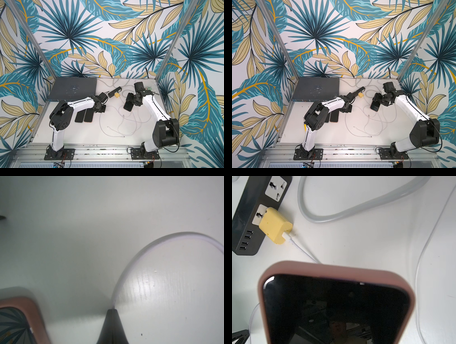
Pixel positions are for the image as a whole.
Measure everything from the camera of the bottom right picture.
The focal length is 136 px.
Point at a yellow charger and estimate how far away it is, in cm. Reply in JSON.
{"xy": [275, 228], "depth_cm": 22.9}
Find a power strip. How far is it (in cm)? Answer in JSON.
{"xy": [259, 207], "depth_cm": 22.2}
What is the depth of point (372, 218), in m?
0.205
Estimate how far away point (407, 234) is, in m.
0.192
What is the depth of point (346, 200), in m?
0.214
